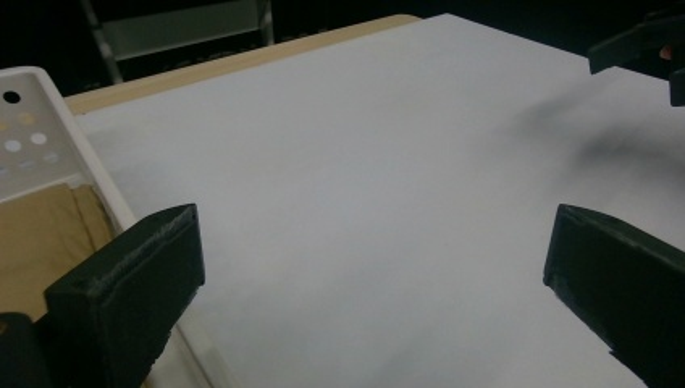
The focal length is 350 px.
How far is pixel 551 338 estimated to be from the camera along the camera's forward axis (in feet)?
0.647

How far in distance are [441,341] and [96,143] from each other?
33.1cm

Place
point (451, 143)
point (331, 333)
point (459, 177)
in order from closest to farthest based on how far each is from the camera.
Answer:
point (331, 333)
point (459, 177)
point (451, 143)

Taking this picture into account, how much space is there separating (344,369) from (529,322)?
11.1 centimetres

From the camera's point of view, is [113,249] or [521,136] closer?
[113,249]

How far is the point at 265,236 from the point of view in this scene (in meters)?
0.244

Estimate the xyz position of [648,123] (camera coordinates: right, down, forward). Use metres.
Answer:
(0.331, -0.076, 0.377)

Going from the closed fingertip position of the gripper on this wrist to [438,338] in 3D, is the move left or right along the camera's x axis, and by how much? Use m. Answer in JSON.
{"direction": "right", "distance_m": 0.044}

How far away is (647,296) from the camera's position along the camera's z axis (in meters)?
0.064

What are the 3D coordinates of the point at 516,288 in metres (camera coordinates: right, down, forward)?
(0.110, 0.060, 0.220)

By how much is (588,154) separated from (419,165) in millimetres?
170

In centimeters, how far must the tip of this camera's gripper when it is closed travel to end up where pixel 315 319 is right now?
11.1

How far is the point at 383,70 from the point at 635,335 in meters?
0.429

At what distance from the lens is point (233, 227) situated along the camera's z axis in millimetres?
249

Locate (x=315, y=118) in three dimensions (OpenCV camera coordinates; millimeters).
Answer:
(-28, -77, 360)

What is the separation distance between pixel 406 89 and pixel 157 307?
395 mm

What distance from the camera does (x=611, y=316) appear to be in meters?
0.070

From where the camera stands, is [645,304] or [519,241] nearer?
[645,304]

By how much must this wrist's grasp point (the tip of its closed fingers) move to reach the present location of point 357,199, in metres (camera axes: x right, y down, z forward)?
(0.002, -0.003, 0.161)

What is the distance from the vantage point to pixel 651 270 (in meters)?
0.063

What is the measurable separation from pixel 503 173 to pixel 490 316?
0.145 metres

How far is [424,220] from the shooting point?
0.261 m

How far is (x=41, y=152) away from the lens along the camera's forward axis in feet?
0.827

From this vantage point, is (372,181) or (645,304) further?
(372,181)

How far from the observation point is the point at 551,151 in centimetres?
33.5

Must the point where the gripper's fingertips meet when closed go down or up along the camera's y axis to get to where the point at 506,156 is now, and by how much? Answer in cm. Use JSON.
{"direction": "up", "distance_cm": 4.3}

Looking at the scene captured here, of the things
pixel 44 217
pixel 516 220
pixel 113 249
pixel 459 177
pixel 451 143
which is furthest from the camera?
pixel 451 143
